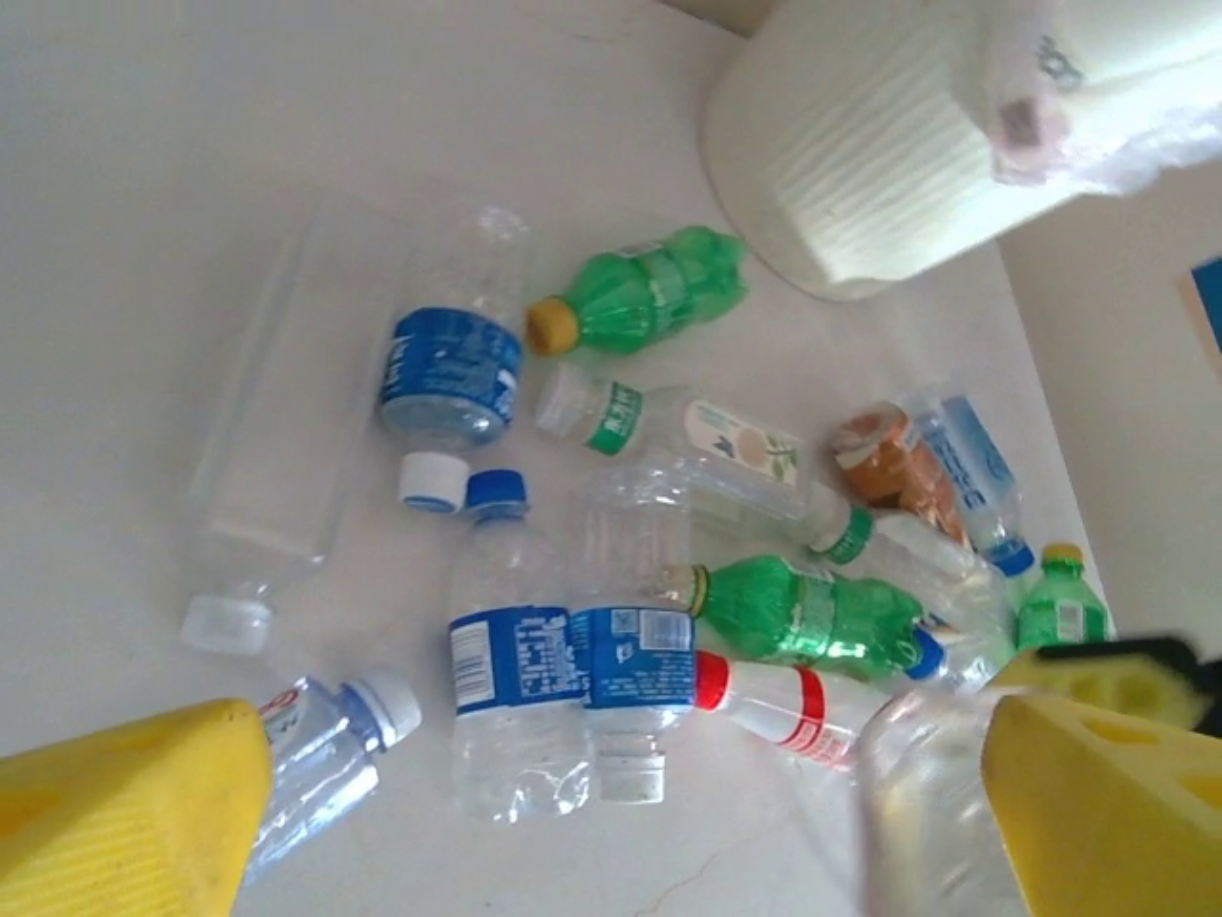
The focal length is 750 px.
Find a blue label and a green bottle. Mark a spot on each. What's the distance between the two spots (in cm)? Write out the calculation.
Blue label: pixel (634, 650), depth ≈ 35.0 cm
Green bottle: pixel (1062, 612), depth ≈ 57.4 cm
Offset in the image plane ≈ 33.8 cm
Depth offset = 57.4 − 35.0 = 22.4 cm
Distance = √(offset in the image plane² + depth offset²) = √(33.8² + 22.4²) = 40.5 cm
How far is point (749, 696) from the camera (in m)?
0.414
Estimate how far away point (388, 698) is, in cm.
30.4
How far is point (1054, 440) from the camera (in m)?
0.736
